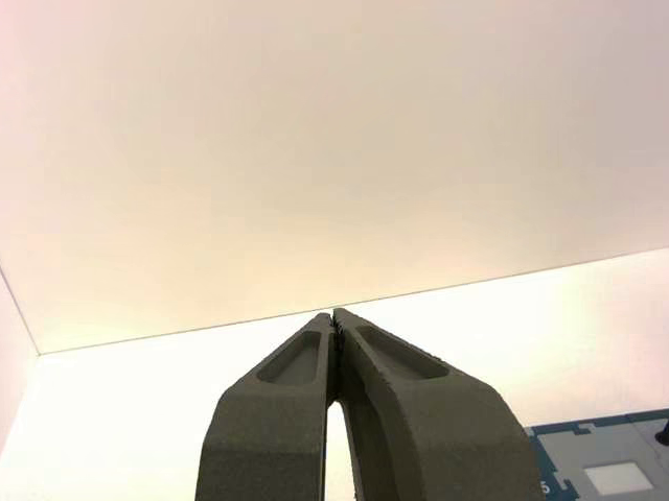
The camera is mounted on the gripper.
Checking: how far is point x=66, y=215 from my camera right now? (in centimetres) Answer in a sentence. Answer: Looking through the camera, point x=66, y=215 is about 54.7 centimetres away.
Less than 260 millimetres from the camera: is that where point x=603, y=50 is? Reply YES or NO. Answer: NO
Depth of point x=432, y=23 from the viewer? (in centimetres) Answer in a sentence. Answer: Point x=432, y=23 sits 54.7 centimetres from the camera.
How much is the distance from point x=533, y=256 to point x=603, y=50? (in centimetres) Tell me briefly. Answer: Straight-line distance, point x=533, y=256 to point x=603, y=50: 32.4 centimetres.
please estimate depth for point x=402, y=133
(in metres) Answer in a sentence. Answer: In this image, the depth of point x=402, y=133 is roughly 0.609 metres.
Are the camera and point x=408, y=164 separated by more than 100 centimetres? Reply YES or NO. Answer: NO
